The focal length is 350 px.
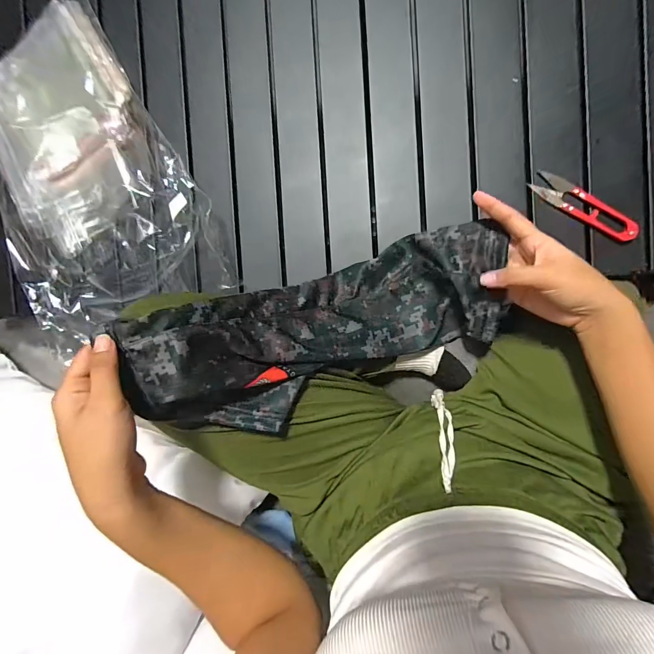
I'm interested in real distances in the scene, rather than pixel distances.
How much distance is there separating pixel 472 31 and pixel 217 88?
312mm

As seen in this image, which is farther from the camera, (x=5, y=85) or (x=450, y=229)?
(x=5, y=85)

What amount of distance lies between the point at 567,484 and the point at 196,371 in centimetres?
38.8

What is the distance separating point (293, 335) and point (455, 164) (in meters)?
0.28

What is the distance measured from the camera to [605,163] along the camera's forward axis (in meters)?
0.38

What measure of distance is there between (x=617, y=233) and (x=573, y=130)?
0.12 metres

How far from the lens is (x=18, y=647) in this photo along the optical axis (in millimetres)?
335

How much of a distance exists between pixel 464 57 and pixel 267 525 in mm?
621

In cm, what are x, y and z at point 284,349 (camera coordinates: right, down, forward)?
(-4.4, 2.3, 35.5)

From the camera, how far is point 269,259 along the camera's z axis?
1.452ft

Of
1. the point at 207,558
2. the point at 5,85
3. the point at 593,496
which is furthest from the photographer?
the point at 5,85

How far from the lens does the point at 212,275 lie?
457mm

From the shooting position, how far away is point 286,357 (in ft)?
1.18

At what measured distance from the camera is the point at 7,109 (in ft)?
1.55

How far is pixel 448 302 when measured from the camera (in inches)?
15.88

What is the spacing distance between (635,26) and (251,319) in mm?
515

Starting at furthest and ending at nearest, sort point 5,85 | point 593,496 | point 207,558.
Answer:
point 5,85 → point 593,496 → point 207,558

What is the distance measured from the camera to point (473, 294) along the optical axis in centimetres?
36.7

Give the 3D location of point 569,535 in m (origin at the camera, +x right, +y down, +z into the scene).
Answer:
(0.202, 0.174, 0.288)

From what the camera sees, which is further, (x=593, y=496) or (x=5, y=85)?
(x=5, y=85)

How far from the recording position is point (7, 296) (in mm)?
541

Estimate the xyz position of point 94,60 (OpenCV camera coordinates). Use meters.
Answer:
(-0.300, -0.344, 0.446)

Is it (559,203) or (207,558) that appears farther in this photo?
(559,203)
